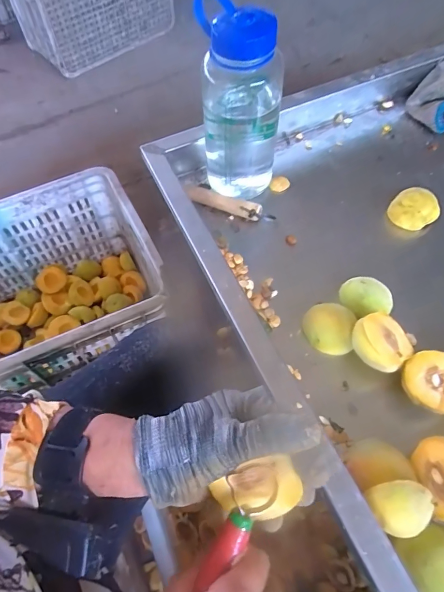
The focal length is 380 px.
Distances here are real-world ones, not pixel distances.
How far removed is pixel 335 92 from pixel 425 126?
148 mm

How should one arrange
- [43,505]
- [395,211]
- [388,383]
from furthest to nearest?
[395,211] > [388,383] > [43,505]

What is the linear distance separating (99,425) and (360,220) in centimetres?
43.4

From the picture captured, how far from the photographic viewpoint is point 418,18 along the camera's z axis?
1747 mm

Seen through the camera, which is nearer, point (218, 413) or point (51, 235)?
point (218, 413)

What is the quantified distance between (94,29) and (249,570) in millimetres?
1628

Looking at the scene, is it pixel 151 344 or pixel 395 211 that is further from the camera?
pixel 395 211

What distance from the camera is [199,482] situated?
239 millimetres

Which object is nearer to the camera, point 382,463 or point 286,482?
point 286,482

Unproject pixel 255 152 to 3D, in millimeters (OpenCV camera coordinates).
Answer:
(44, -196, 542)

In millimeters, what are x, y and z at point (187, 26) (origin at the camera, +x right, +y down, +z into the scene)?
(-126, -943, 1375)

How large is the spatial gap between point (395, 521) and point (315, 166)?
465mm

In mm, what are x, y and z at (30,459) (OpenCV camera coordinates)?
(-128, 110, 245)

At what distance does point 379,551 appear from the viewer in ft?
0.965

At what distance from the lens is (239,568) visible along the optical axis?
22.9 cm

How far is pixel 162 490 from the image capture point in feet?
0.789

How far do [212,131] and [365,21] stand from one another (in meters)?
1.646

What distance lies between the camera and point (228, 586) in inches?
8.67

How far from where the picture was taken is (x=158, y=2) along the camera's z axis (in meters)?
1.455

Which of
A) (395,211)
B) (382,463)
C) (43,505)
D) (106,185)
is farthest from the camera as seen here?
(106,185)

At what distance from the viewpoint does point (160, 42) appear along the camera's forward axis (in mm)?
1467

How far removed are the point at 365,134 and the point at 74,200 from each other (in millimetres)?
563

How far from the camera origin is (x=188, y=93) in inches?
54.05
